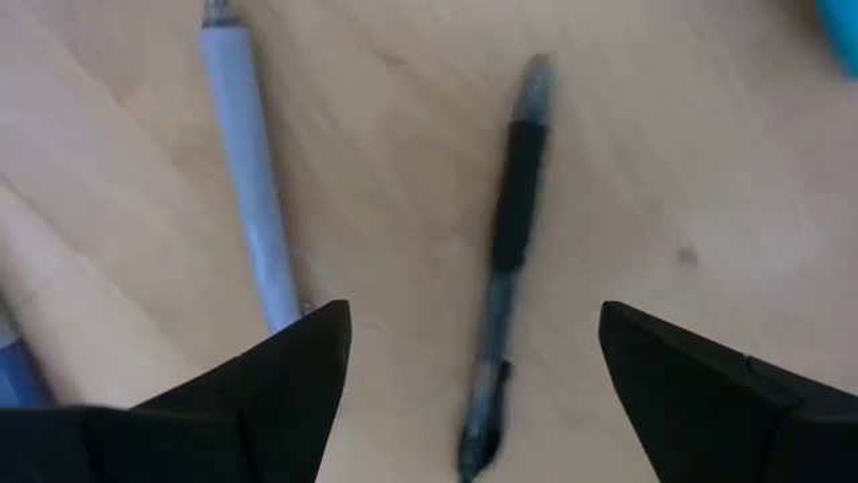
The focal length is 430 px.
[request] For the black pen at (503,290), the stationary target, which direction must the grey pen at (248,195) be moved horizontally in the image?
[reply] Right
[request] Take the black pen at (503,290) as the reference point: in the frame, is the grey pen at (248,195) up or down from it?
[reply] Up
